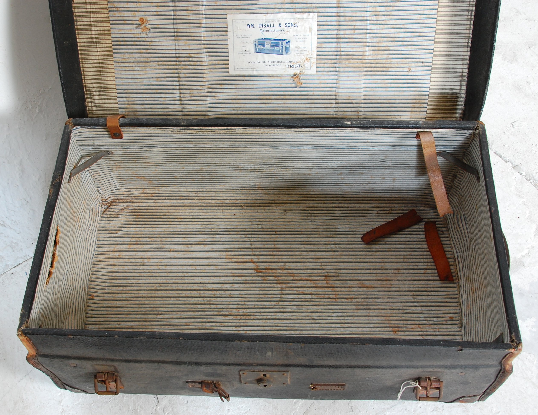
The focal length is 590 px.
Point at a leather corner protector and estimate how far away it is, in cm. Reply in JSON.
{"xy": [35, 361], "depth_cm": 91.5}
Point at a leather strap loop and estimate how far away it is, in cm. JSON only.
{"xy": [434, 172], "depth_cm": 104.4}
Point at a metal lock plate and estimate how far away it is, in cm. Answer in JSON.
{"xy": [264, 378], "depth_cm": 93.4}
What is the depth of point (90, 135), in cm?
107.9
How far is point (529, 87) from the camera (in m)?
1.249
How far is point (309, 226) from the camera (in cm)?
117.6
